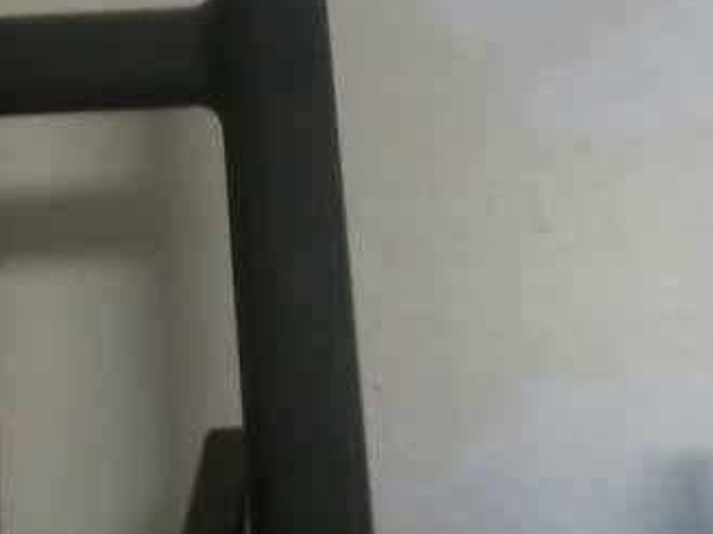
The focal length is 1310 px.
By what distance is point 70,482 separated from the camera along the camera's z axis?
228mm

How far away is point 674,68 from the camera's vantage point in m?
0.249

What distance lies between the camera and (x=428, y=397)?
235 mm

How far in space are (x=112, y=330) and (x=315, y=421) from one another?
9.8 cm

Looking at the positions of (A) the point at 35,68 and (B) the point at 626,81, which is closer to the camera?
(A) the point at 35,68

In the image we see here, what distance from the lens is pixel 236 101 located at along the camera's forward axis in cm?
15.2

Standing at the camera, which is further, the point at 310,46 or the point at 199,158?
the point at 199,158

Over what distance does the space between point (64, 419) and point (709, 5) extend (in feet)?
0.466

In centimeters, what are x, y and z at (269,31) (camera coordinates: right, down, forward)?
(-1.0, -2.8, 15.3)

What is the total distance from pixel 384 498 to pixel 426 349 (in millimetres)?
27

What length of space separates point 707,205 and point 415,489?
0.075 meters

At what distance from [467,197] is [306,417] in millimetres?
106

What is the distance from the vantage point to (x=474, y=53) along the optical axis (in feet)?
0.812

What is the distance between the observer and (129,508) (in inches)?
8.97

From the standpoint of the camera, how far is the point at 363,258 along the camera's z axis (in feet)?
0.784

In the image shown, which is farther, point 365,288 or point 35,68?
point 365,288

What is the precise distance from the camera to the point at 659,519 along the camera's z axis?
0.233m

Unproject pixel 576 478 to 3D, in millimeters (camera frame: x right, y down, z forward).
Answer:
(38, 37, 234)

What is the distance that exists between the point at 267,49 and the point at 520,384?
104mm

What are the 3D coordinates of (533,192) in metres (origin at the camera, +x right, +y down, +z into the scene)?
(0.032, -0.014, 0.243)

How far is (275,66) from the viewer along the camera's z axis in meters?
0.152
